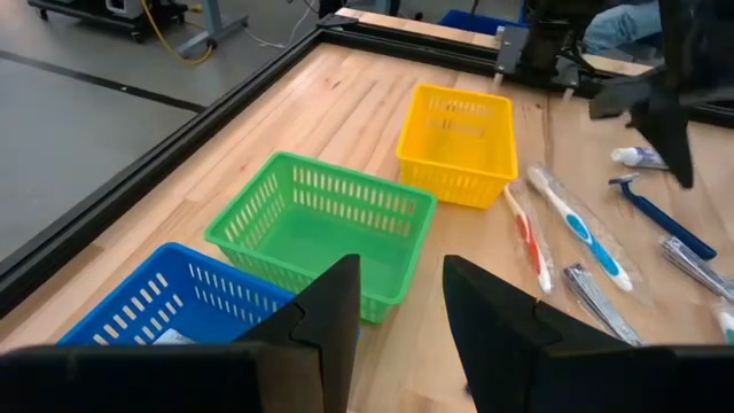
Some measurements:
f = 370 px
> Suppose the handle located at <700, 247> was the goal and the gripper had been traveling to the right as the camera sees it. Has it overshot or stopped short?
Stopped short.
> When the blue bin located at <189, 294> is dragged toward the photo's centre, which side of it trails, left or right?
Left.
> Is the handle located at <700, 247> in the direction the gripper goes when it moves right in the camera image?
Yes.
